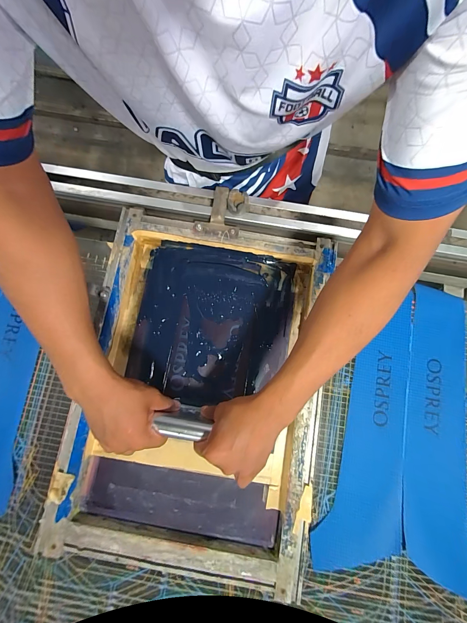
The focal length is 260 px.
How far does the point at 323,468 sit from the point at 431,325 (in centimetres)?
30.7

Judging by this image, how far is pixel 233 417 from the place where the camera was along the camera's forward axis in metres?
0.299

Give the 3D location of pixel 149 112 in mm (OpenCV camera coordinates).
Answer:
(-85, -203, 263)

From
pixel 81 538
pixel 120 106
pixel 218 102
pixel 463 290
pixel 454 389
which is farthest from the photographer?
pixel 463 290

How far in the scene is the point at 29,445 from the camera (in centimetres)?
42.0

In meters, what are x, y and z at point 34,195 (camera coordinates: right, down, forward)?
(-0.185, -0.108, 0.240)

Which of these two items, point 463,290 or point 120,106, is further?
point 463,290

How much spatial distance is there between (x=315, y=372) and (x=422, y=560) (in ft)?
1.219

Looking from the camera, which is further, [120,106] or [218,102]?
[120,106]

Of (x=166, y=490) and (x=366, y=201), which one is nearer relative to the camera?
(x=166, y=490)

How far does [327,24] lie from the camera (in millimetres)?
155

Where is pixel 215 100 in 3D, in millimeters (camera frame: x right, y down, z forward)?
(-16, -178, 217)

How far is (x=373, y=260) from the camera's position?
0.244m

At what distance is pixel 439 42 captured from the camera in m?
0.143

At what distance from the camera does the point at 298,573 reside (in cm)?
36.7

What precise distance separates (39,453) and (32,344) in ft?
0.588

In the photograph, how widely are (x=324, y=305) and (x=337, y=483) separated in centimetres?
31.5

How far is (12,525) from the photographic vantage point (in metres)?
0.401

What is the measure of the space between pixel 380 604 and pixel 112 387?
0.497 metres

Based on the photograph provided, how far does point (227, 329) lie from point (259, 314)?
0.062 metres

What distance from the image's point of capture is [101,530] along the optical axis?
37.6cm

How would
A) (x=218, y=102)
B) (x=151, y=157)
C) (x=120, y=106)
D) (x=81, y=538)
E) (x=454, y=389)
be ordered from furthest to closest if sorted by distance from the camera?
(x=151, y=157)
(x=454, y=389)
(x=81, y=538)
(x=120, y=106)
(x=218, y=102)

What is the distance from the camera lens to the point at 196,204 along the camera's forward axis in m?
0.483
